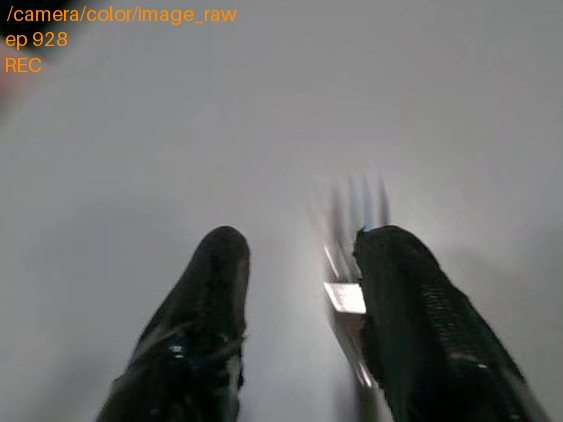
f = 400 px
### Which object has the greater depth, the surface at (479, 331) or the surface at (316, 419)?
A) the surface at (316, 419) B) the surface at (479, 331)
A

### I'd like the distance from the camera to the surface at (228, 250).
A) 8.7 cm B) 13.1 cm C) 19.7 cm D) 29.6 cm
A

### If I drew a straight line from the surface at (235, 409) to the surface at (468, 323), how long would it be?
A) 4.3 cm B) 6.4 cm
A

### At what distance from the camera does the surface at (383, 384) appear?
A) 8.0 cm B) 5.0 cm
A

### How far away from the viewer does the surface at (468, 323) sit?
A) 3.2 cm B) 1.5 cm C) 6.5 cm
C

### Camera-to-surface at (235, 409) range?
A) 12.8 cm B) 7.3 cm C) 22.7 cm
B

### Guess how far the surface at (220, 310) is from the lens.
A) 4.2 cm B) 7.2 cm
B

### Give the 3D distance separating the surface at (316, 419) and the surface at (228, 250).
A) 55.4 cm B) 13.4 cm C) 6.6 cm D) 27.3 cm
C

